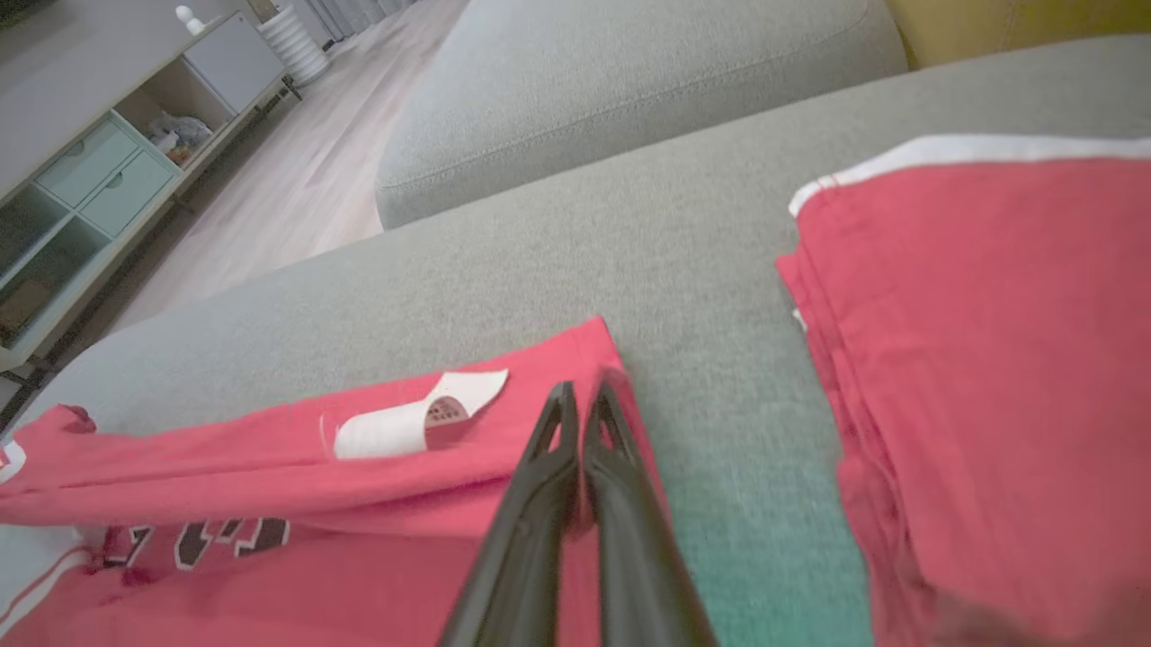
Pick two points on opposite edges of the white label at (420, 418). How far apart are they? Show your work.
Real span ~ 7.3 cm
Edges: (336, 458), (507, 378)
Span in the image = sqrt((507 - 336)**2 + (458 - 378)**2) = 189 px
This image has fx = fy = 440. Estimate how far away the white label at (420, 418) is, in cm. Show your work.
Distance from the camera = focal length * real span / span in the image = 440 * 7.3 / 189 = 17.0 cm
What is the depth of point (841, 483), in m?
0.119
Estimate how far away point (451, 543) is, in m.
0.146
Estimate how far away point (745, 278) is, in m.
0.175
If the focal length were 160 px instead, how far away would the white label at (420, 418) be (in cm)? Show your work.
Distance from the camera = focal length * real span / span in the image = 160 * 7.3 / 189 = 6.2 cm
